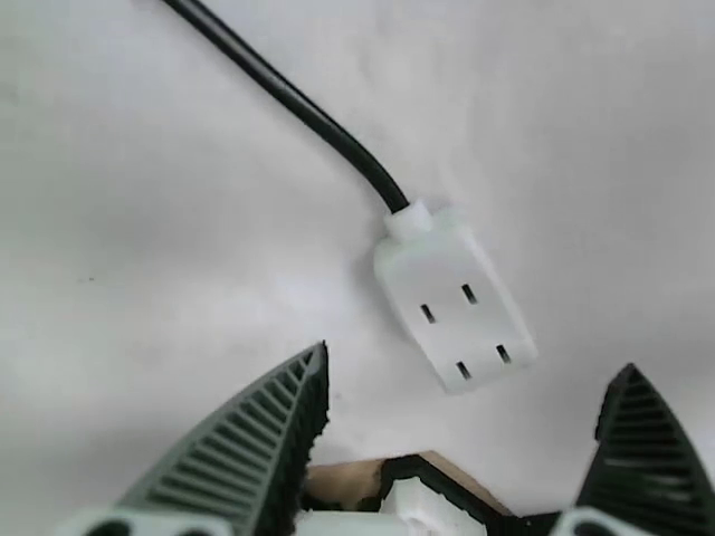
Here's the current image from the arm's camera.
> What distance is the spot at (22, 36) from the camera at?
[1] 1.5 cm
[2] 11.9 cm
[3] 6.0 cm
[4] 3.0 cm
[2]
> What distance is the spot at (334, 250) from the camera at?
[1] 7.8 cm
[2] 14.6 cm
[2]
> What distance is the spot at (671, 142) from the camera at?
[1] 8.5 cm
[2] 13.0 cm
[2]
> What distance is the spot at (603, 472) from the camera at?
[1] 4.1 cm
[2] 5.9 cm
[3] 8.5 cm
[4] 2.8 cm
[3]
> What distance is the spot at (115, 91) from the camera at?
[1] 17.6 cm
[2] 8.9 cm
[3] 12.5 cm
[3]
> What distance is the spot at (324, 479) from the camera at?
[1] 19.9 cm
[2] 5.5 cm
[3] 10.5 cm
[1]
